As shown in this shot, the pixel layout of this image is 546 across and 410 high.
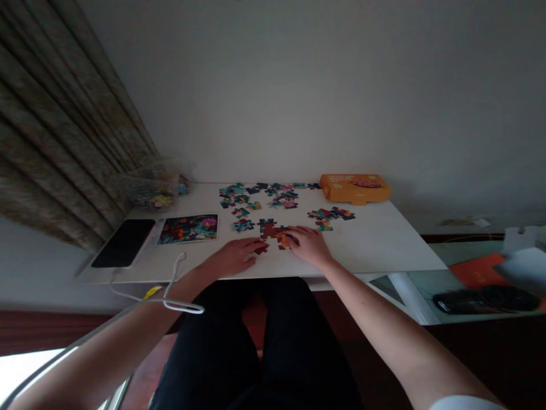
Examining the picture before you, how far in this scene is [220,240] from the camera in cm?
49.1

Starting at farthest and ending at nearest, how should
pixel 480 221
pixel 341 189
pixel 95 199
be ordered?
pixel 480 221 > pixel 341 189 > pixel 95 199

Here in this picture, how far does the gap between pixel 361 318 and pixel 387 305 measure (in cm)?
5.4

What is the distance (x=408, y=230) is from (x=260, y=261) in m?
0.479

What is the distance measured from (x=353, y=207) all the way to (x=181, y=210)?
0.583 m

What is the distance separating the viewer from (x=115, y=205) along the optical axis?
19.58 inches

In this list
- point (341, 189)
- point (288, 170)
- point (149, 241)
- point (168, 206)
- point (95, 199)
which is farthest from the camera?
point (288, 170)

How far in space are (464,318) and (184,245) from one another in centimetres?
88.2

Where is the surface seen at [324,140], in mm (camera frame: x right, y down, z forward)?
(233, -391, 804)

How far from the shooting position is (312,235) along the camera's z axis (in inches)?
18.41

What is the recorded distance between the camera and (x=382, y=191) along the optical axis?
649 millimetres

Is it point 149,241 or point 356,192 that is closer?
point 149,241

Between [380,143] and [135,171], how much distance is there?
1.055 meters

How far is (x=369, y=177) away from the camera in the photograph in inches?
27.41

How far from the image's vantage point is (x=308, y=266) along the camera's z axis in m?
0.442

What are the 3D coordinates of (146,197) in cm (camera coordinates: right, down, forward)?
(-37.8, -2.8, 53.5)

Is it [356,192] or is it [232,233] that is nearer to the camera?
[232,233]

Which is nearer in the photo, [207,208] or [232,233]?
[232,233]

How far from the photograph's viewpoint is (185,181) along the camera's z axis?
0.638 metres

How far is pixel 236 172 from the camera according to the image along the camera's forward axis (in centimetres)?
70.8

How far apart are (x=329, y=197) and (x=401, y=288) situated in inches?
22.13

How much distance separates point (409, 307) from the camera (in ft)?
2.071

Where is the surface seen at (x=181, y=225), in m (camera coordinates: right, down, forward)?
(-0.274, 0.081, 0.537)
